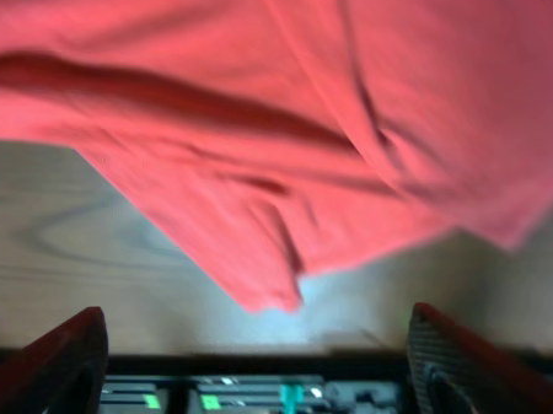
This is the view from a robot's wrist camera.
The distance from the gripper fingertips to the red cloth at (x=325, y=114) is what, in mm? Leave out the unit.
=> 202
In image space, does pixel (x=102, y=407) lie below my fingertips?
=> yes
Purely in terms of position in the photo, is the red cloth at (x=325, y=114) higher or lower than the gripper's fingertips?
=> higher
